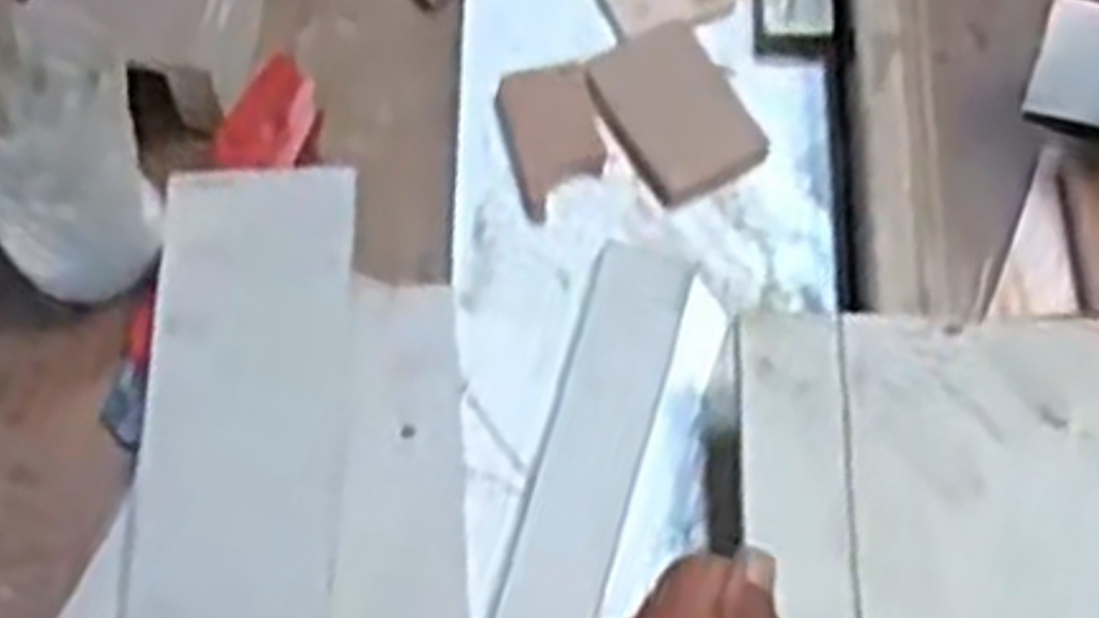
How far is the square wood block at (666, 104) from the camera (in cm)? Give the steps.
Opposite edges: (624, 38), (722, 189)
Physical size: about 6.6 cm
Size in pixels = sqrt((722 - 624)^2 + (189 - 38)^2) = 180 px
Focal length: about 1690 px
Depth = focal length * physical size / size in pixels = 1690 * 6.6 / 180 = 62.0 cm
